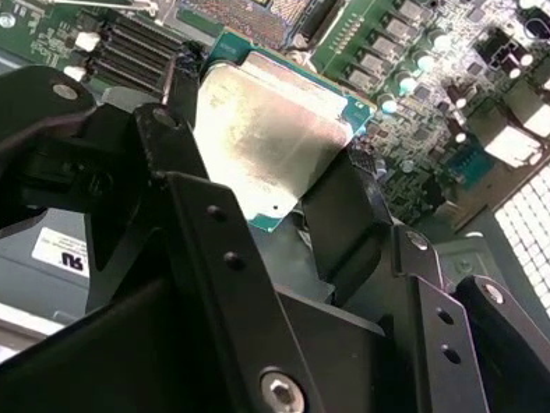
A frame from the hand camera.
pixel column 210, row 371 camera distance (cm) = 7
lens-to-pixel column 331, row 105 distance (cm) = 15
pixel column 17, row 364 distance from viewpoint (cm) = 6
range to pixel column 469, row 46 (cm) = 28
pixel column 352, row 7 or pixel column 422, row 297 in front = pixel column 422, row 297
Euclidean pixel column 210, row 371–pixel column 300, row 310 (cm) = 3
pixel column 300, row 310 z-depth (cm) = 9
